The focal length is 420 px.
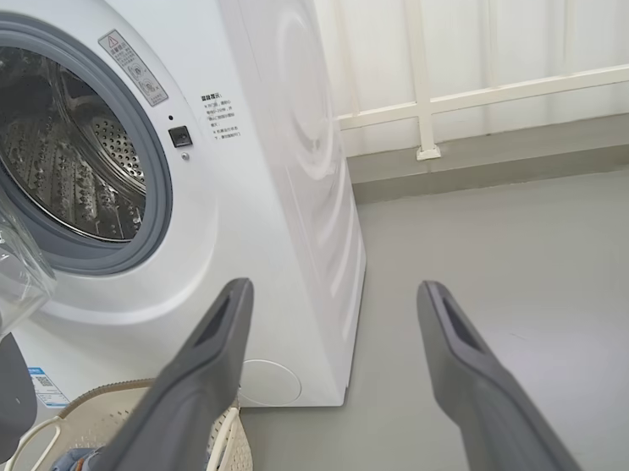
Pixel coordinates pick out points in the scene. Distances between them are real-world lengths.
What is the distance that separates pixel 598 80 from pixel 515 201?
0.38m

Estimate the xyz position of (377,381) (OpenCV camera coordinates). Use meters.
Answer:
(0.101, 0.233, 0.673)

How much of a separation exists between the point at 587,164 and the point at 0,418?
1246 millimetres

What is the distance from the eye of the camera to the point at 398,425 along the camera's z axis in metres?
0.60

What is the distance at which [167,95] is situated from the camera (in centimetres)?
43.2

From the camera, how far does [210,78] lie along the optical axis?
399 mm

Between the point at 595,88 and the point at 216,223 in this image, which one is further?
the point at 595,88

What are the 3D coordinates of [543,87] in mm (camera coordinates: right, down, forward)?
(603, -390, 1080)

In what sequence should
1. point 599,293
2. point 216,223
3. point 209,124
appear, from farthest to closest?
point 599,293 → point 216,223 → point 209,124

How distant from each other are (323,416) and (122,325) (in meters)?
0.33

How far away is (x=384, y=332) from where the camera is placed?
2.512 ft

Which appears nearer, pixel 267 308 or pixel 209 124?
pixel 209 124

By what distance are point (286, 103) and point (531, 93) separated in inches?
34.62

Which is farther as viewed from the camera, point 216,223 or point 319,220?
point 319,220

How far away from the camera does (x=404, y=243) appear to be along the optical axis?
1.01 metres

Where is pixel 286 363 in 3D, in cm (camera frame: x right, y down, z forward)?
(-3.8, 17.8, 59.0)

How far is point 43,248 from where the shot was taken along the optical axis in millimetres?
567

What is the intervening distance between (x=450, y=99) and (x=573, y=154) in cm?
34.8

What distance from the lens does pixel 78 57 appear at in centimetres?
42.5

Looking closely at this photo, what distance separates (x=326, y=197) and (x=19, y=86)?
454mm

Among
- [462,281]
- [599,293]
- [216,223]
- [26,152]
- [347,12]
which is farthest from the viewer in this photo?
[347,12]

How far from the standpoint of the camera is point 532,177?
43.79 inches

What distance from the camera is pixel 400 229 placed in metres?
1.07
